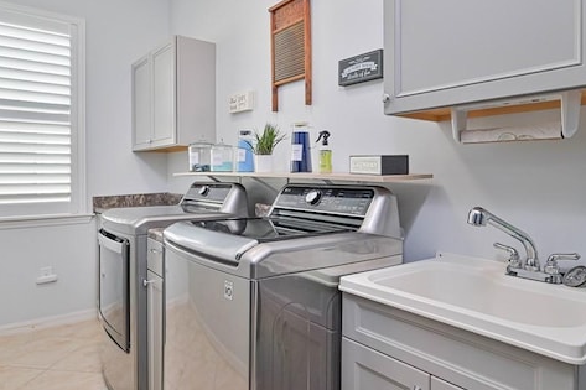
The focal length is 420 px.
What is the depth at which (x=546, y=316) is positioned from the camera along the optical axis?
1275 millimetres

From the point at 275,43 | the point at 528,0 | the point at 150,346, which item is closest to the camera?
the point at 528,0

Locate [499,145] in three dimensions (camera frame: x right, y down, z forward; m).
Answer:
(0.71, -0.17, 1.48)

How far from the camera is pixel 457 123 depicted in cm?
141

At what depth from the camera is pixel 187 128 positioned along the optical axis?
9.58ft

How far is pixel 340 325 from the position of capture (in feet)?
4.69

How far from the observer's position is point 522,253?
143 cm

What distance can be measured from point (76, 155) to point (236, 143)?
4.59 feet

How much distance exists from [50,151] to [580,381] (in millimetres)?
3408

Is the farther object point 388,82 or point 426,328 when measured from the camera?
point 388,82

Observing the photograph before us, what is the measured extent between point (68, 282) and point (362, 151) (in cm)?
267

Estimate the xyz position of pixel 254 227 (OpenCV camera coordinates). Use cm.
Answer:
(-16, 14, 178)

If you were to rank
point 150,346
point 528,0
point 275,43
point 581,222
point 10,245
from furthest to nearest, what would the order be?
point 10,245 → point 275,43 → point 150,346 → point 581,222 → point 528,0

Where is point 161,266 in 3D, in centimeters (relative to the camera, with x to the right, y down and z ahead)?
(-61, 33, 192)

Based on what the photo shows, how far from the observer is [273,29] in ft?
7.97

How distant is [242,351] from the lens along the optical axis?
1.36 metres

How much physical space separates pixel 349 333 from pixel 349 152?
91cm

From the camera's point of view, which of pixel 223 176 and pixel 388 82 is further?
pixel 223 176

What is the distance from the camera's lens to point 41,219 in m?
3.14

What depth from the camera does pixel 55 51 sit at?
3133 millimetres

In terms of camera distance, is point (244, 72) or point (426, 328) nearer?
point (426, 328)

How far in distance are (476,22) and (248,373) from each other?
1243 millimetres

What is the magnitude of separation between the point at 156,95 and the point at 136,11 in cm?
102
